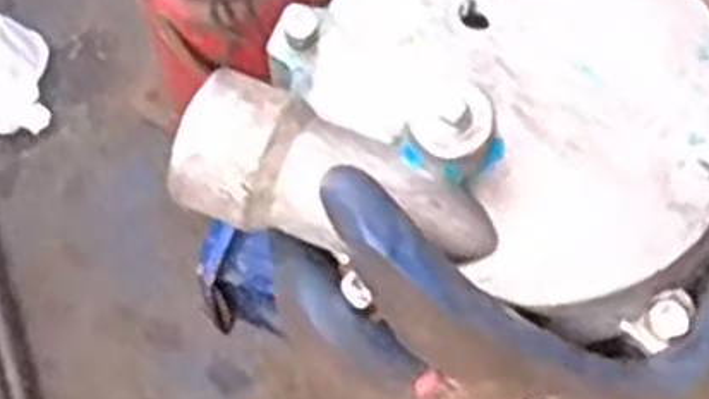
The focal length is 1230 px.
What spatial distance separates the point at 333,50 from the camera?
424 mm

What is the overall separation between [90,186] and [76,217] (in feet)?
0.08

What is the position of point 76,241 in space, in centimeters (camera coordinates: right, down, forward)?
(-19.6, 2.9, 86.3)

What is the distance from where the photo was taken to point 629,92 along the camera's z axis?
0.41 metres

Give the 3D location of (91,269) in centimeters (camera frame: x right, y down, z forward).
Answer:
(-18.3, 4.8, 85.6)

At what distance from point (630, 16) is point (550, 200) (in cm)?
7.3

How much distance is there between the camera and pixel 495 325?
38.2 centimetres

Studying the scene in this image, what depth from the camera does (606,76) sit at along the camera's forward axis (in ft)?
1.36

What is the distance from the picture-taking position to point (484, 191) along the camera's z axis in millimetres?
403

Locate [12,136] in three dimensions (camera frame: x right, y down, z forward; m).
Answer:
(-0.248, -0.045, 0.884)

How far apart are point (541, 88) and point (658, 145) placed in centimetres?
4.2

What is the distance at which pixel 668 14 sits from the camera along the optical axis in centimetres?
42.5

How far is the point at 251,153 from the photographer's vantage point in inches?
15.27

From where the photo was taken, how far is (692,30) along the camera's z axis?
0.42 m

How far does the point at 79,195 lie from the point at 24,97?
0.08m

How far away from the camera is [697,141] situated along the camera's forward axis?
0.41 metres

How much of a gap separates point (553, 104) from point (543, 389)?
94 millimetres

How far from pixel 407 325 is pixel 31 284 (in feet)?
1.73
